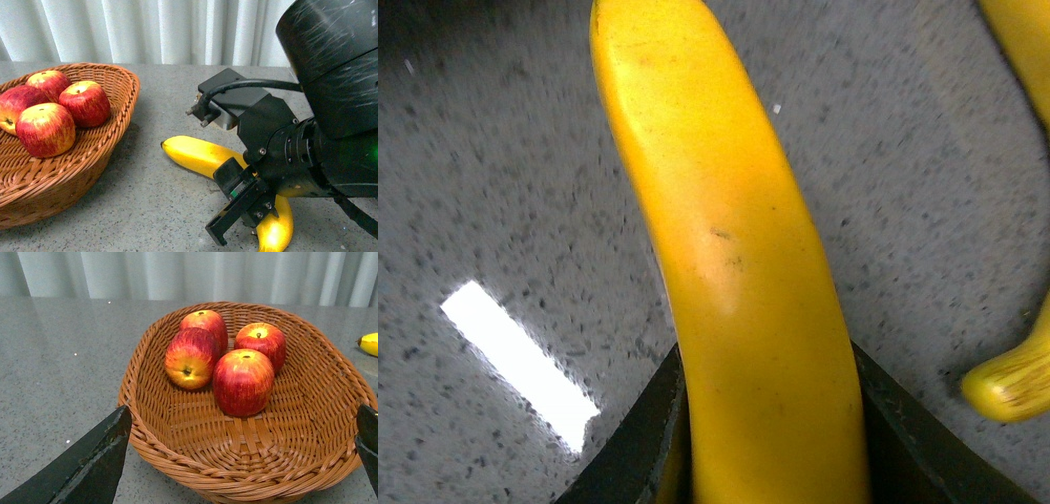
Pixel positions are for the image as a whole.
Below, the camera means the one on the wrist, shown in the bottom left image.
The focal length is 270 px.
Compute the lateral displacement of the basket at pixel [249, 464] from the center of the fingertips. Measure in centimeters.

2.2 cm to the right or so.

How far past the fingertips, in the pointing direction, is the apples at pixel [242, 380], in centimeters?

About 14.2 cm.

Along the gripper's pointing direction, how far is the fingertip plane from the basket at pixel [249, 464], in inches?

Close to 3.3 in.

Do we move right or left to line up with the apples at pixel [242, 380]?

I'd say right.

